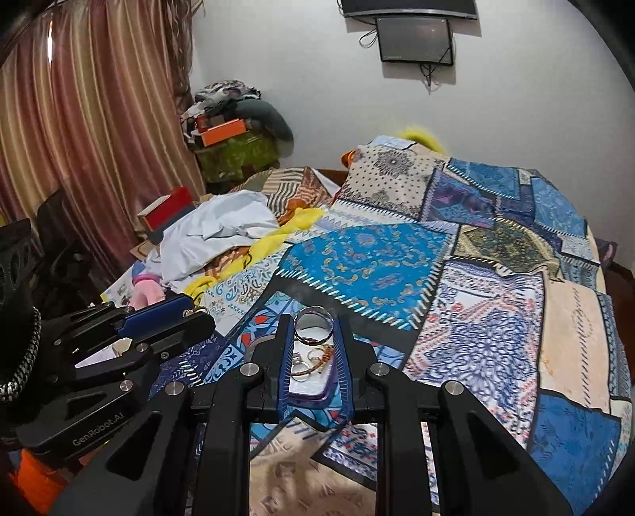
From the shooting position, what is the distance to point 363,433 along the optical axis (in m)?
0.156

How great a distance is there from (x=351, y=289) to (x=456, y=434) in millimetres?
275

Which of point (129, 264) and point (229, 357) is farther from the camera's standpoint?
point (129, 264)

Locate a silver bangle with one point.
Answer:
[314, 341]

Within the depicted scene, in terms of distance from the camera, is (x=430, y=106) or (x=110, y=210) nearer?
(x=430, y=106)

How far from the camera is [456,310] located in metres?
0.267

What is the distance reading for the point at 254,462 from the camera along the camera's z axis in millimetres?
160

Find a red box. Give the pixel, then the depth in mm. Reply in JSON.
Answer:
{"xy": [167, 210], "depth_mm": 1009}

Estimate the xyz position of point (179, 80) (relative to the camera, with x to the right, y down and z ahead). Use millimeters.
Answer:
(-1037, -1448, 1341)

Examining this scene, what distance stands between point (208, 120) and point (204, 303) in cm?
140.0

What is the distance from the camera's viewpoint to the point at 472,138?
101.1cm

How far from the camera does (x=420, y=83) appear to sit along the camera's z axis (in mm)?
961

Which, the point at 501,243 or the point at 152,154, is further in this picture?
the point at 152,154

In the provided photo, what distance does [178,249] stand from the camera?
0.712 metres

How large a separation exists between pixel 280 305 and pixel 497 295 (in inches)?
11.49

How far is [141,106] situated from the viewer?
3.758 feet

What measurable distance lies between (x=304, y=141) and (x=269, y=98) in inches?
16.68

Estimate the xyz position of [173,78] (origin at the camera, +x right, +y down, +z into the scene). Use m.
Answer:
(-1.058, -1.435, 1.281)

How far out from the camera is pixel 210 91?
1.272 m
